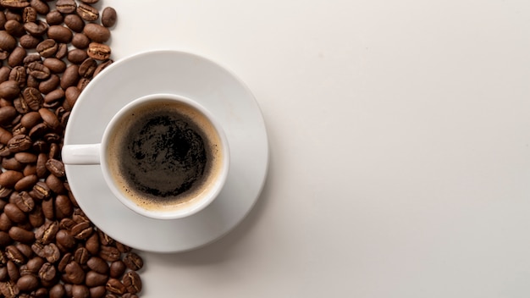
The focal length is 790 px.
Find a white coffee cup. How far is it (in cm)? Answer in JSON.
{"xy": [160, 157], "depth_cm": 44.4}
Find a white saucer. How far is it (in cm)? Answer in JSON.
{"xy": [193, 88], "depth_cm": 46.3}
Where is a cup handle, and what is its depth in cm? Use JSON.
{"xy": [81, 154], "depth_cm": 42.0}
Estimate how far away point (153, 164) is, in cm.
44.4
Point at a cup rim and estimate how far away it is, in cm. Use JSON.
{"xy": [186, 208], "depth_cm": 43.7}
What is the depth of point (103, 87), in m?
0.46
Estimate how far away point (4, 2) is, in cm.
49.8
